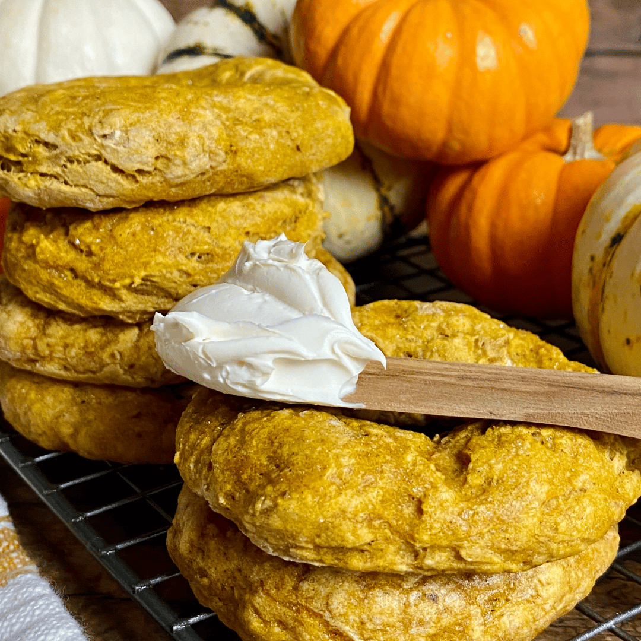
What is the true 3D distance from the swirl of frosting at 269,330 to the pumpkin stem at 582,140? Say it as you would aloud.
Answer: eighteen centimetres
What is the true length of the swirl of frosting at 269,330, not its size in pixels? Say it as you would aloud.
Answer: five centimetres
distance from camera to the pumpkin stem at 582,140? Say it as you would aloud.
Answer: forty centimetres
